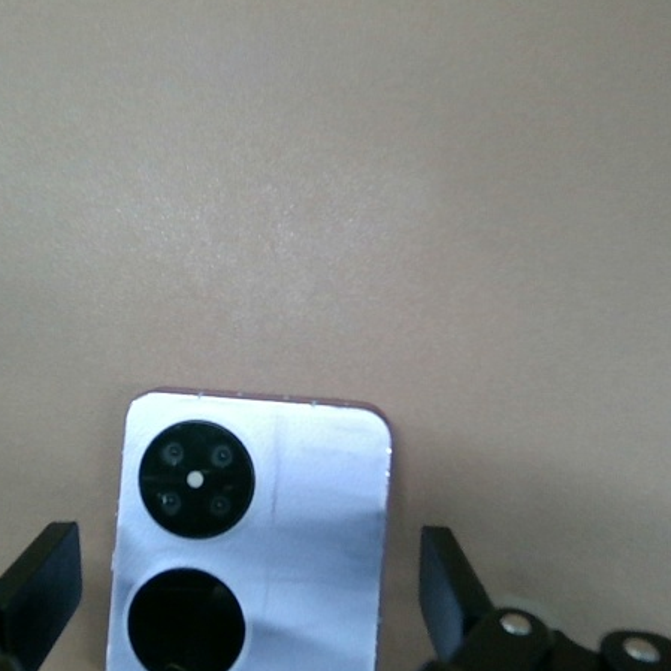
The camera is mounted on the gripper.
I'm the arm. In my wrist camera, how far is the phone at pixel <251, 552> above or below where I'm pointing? Move 0.1 cm down.
